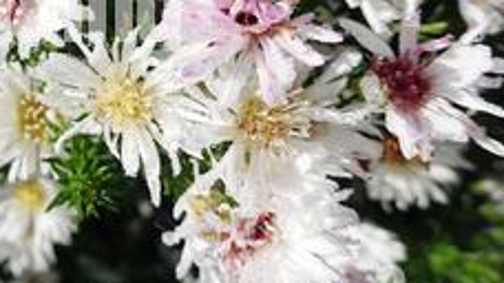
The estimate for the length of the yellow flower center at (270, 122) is 1.2 cm.
